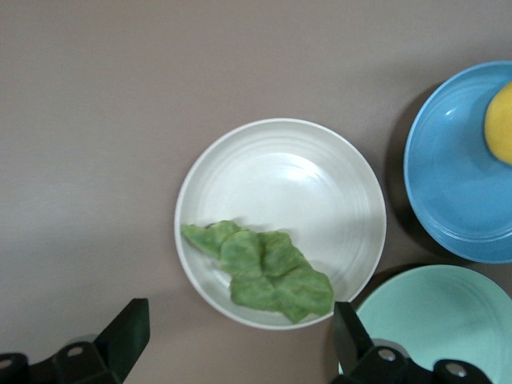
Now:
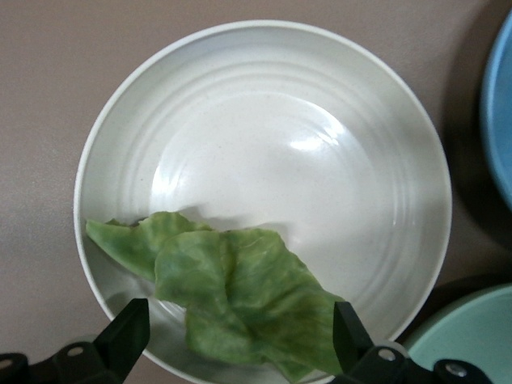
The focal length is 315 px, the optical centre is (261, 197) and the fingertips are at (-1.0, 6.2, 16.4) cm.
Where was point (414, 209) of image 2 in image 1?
[367, 222]
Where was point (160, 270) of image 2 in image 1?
[223, 253]
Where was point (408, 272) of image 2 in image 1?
[363, 259]
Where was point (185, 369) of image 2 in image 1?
[233, 311]
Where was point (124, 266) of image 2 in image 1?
[203, 250]
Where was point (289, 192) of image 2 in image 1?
[295, 210]
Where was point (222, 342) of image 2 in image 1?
[256, 295]
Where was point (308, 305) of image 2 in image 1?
[305, 276]
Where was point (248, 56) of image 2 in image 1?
[273, 134]
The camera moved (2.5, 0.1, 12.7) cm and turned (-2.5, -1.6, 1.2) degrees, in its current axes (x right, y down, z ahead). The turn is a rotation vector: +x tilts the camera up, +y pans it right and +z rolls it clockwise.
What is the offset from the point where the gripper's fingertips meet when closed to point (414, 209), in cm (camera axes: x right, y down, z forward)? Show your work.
In image 1: (367, 222)
Lens distortion: small
Without the rotation = (367, 222) rotated by (2.5, 1.6, -1.2) degrees = (377, 206)
Shift in x = 377 - 414 = -37 px
Pixels from centre = 377 - 261 = 116 px
Depth = (focal length * move right - pixels from centre * move ahead) / shift = (315 * 2.5 - 116 * 12.7) / (-37) = (787.5 - 1473.2) / (-37) = -685.7 / (-37) = 18.5 cm
Right of the camera = (x - centre x) * depth / focal length = (414 - 261) * 18.5 / 315 = 9.0 cm
Down from the camera = (y - centre y) * depth / focal length = (209 - 197) * 18.5 / 315 = 0.7 cm
From the fingertips = (right, down, depth) - fingertips = (9.0, 0.7, 18.5) - (-1.0, 6.2, 16.4) = (10.0, -5.5, 2.1) cm
Between the fingers? no
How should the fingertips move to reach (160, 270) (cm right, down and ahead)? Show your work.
In image 1: (223, 253)
Lens distortion: small
Without the rotation = (223, 253) rotated by (2.5, 1.6, -1.2) degrees = (233, 239)
Shift in x = 233 - 160 = 73 px
Pixels from centre = 233 - 261 = -28 px
Depth = (focal length * move right - pixels from centre * move ahead) / shift = (315 * 2.5 - (-28) * 12.7) / 73 = (787.5 - (-355.6)) / 73 = 1143.1 / 73 = 15.7 cm
Right of the camera = (x - centre x) * depth / focal length = (160 - 261) * 15.7 / 315 = -5.0 cm
Down from the camera = (y - centre y) * depth / focal length = (270 - 197) * 15.7 / 315 = 3.6 cm
From the fingertips = (right, down, depth) - fingertips = (-5.0, 3.6, 15.7) - (-1.0, 6.2, 16.4) = (-4.0, -2.6, -0.7) cm
Between the fingers? no
